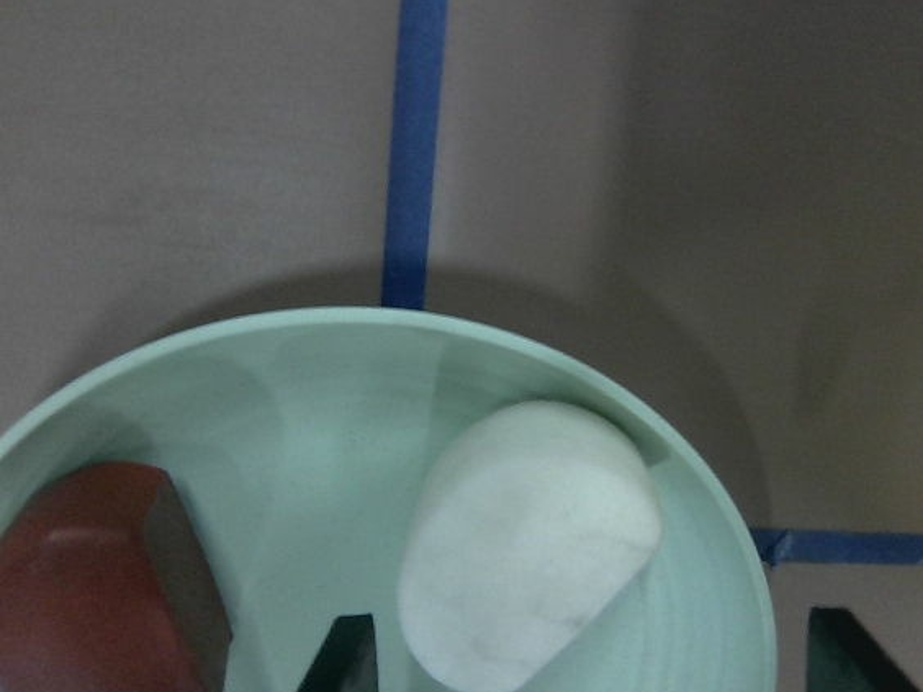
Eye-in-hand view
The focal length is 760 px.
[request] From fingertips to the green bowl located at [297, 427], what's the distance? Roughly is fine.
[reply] 8 cm
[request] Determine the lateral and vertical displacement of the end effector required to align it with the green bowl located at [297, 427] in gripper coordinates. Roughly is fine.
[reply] left 7 cm, up 4 cm
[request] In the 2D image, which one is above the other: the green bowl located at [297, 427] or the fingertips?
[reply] the green bowl located at [297, 427]
